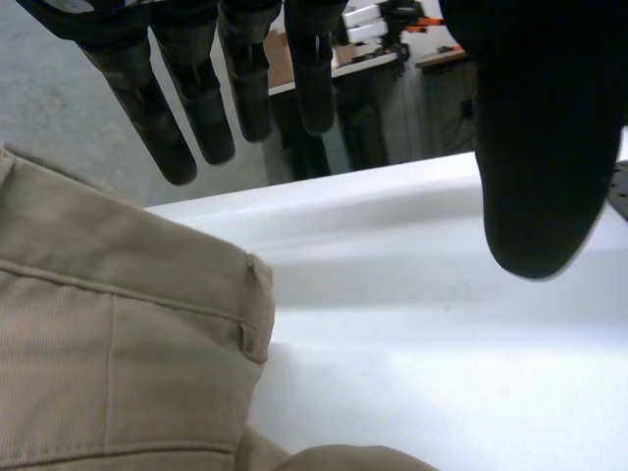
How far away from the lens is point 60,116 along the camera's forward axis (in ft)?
2.729

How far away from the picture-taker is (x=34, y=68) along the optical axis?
789 millimetres

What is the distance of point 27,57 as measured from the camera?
0.778 m

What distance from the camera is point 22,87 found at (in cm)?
76.2

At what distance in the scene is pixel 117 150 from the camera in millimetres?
966

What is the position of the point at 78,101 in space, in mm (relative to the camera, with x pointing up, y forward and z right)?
(315, 876, -544)

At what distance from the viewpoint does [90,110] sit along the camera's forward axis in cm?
90.5

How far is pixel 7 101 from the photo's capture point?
0.734 meters

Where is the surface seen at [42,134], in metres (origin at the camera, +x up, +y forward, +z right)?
(0.215, 0.791, -0.564)

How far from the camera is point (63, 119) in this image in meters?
0.836

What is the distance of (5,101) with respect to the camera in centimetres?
73.1
